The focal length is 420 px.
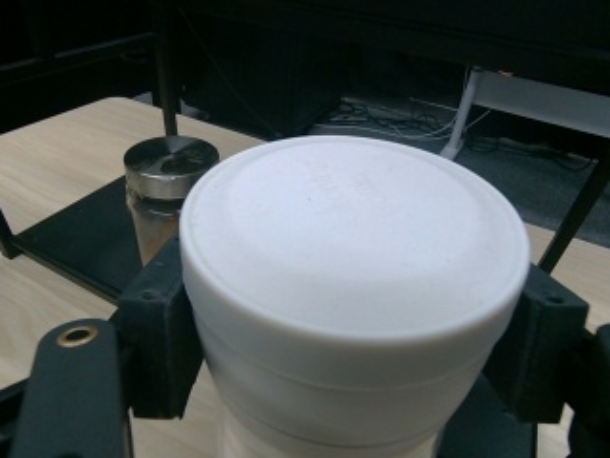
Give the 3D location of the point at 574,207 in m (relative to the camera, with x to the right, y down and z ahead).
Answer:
(0.192, -0.016, 0.298)

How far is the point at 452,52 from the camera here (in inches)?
11.81

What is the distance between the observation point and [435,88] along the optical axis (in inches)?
111.03

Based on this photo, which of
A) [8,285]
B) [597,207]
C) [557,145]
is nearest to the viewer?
[8,285]

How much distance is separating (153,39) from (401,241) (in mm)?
441

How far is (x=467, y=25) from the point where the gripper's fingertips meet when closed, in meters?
0.257

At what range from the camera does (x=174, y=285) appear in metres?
0.073

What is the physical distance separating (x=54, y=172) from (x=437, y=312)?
0.514 meters

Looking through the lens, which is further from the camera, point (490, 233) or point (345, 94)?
point (345, 94)

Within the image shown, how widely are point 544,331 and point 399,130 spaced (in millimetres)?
2803

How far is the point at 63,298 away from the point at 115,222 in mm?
86

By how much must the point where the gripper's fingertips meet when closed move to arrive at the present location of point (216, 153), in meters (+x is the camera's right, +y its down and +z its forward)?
(-0.062, -0.054, 0.150)

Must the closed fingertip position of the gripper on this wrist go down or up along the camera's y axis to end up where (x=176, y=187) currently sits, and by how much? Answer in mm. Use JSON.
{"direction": "up", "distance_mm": 30}

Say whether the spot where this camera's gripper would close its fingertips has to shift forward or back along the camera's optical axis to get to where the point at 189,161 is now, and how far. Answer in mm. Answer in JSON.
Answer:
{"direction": "forward", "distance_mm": 137}

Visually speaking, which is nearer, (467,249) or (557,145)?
(467,249)

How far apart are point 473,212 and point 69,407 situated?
2.73 inches

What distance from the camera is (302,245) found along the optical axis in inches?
2.61

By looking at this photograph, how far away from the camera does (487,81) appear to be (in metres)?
2.149

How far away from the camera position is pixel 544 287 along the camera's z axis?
7.5 centimetres

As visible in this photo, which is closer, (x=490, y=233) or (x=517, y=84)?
(x=490, y=233)

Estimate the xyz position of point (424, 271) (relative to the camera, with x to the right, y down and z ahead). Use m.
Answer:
(0.018, 0.006, 0.063)

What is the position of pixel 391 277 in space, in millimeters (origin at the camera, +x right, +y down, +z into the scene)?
(13, 7, 62)

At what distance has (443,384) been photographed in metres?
0.062

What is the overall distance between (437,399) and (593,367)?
2.5cm

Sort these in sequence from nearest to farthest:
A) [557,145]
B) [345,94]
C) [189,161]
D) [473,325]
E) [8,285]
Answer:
[473,325]
[189,161]
[8,285]
[557,145]
[345,94]

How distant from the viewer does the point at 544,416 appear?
3.00 inches

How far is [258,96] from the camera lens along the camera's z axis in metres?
2.025
